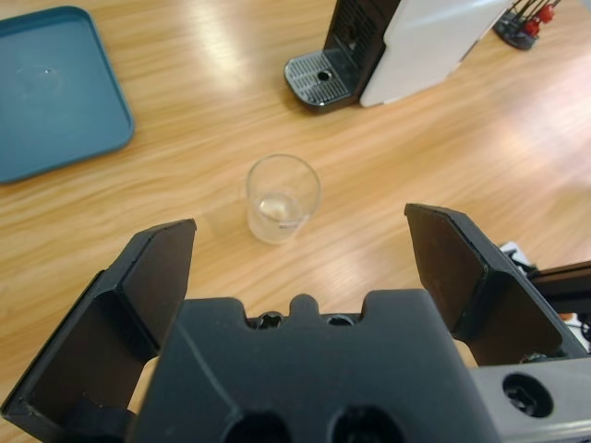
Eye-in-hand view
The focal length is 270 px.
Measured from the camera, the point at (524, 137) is 46.8 centimetres away.
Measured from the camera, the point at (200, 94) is 36.3 centimetres away.
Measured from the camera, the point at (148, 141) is 33.0 centimetres away.
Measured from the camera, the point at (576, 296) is 27.0 centimetres away.
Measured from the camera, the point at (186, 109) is 35.3 centimetres away.
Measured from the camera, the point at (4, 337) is 24.8 centimetres away.
